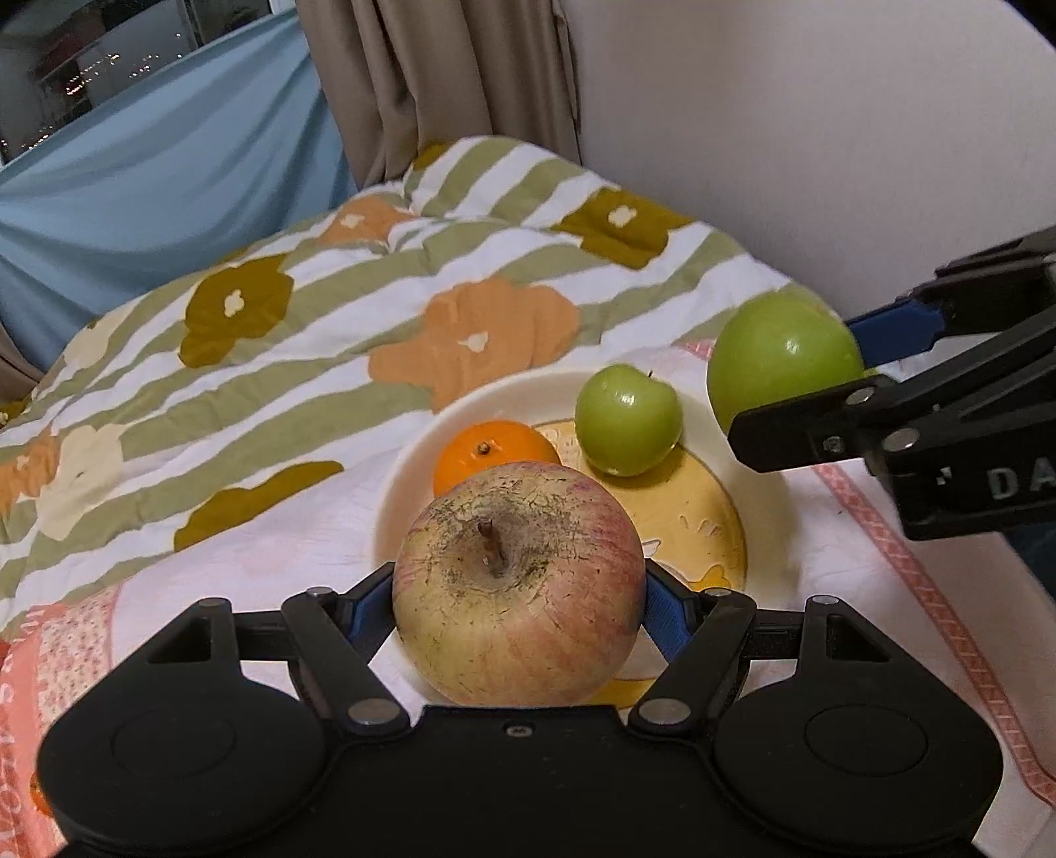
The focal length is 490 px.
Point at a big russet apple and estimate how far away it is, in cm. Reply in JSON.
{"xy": [519, 579], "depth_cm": 11.3}
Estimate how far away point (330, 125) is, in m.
1.036
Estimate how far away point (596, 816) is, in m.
0.042
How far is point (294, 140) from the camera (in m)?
1.016
